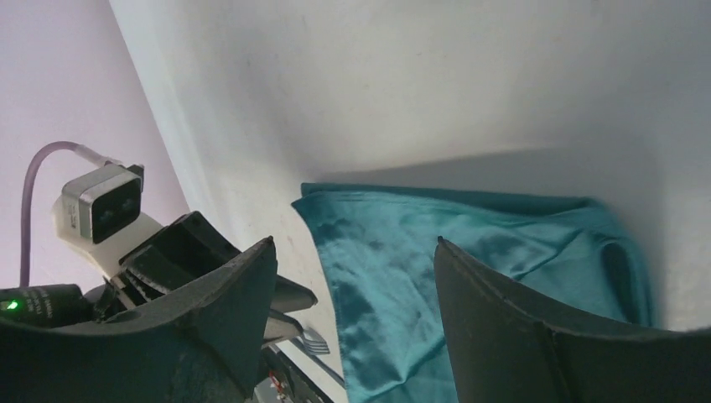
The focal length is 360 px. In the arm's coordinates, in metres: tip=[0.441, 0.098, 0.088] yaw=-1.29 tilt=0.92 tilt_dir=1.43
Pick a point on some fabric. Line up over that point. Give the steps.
Fabric: pixel (554, 241)
Going straight down, the gripper lands at: (464, 186)
Gap right in the image ≈ 0.051 m
Gap up in the image ≈ -0.003 m
Image right, in the arm's axes = (cos(yaw), sin(yaw)) = (cos(-1.29), sin(-1.29)) = (0.277, -0.961)
Image up, in the arm's axes = (-sin(yaw), cos(yaw)) = (0.961, 0.277)
Move = gap right × image right + gap up × image up = 0.051 × (0.277, -0.961) + (-0.003) × (0.961, 0.277) = (0.011, -0.050) m
Goal = tip + move = (0.441, 0.098) + (0.011, -0.050) = (0.452, 0.048) m
Length of the move = √(0.011² + (-0.050)²) = 0.051 m
Already lined up (within 0.02 m)? 0.051 ≥ 0.02, so no
